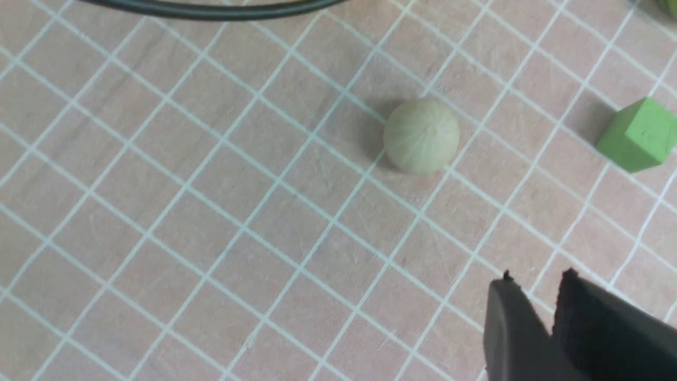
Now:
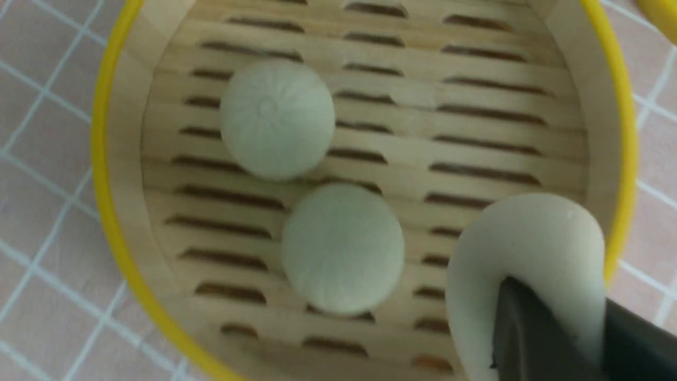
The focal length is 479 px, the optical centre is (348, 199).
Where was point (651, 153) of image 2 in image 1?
out of view
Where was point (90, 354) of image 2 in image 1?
out of view
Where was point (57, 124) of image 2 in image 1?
out of view
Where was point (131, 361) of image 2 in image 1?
out of view
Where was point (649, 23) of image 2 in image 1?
out of view
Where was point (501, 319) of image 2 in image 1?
on the gripper
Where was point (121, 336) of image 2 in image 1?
out of view
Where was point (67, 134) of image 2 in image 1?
out of view
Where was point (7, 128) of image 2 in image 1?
out of view
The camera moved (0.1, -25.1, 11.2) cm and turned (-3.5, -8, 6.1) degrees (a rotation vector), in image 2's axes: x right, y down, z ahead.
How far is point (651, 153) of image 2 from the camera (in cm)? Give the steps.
Same point in image 1: out of view, so can't triangulate
Depth by eye ≈ 24.8 cm
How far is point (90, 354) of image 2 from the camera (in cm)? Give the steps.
Same point in image 1: out of view, so can't triangulate
Depth by eye ≈ 24.4 cm
